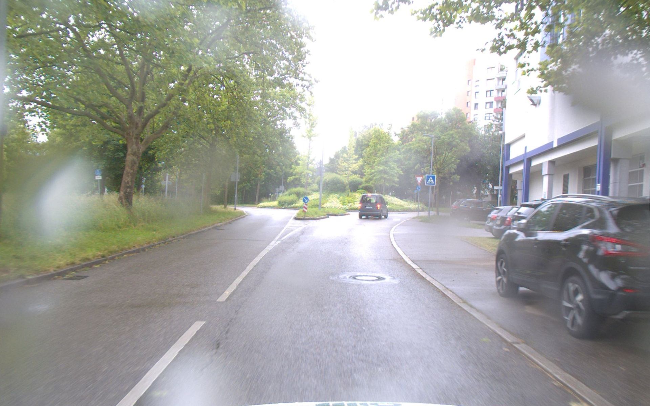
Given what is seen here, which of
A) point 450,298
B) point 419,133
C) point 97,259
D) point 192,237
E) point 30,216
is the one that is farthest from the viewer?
point 419,133

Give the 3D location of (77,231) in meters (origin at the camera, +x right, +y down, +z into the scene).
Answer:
(-7.74, 0.93, 16.72)

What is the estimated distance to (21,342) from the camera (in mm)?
5676

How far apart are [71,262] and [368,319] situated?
23.5 feet

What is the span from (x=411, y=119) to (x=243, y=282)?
31.4 meters

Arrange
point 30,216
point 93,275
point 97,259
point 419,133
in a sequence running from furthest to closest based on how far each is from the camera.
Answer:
point 419,133
point 30,216
point 97,259
point 93,275

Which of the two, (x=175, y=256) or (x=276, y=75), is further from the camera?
(x=276, y=75)

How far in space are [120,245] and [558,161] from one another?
2908 centimetres

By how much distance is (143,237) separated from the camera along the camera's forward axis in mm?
16666

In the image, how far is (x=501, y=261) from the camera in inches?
363

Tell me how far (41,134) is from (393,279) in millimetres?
19928

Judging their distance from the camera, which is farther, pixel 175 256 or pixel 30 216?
pixel 30 216

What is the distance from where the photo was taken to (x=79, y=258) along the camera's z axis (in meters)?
11.8

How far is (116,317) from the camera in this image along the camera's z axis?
682 centimetres

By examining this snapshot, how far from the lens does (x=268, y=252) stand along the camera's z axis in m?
15.8

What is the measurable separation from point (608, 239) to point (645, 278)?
497 mm

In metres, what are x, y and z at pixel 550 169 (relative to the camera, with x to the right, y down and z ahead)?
(13.78, -1.81, 34.24)

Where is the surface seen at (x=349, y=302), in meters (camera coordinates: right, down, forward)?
(0.30, 1.49, 8.35)

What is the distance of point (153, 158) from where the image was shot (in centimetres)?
3909

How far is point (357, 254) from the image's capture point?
51.7 ft

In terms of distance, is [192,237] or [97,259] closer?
[97,259]

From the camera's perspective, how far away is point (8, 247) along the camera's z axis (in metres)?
11.6

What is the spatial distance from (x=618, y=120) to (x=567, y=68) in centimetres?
1016
